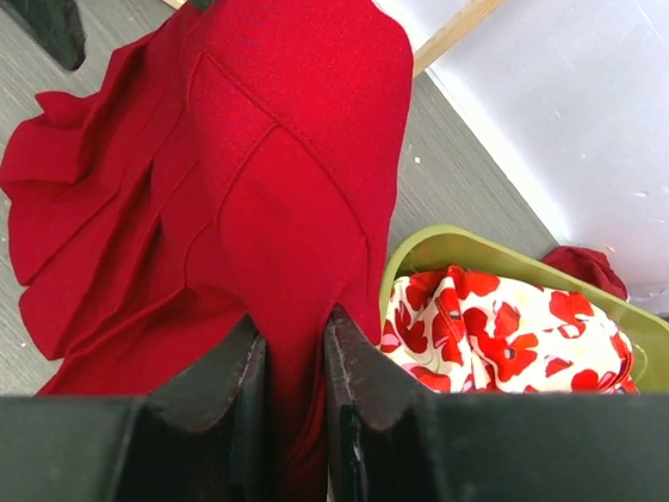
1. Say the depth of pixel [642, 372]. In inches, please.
22.9
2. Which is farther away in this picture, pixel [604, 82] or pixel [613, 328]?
pixel [604, 82]
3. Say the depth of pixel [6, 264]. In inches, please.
17.2
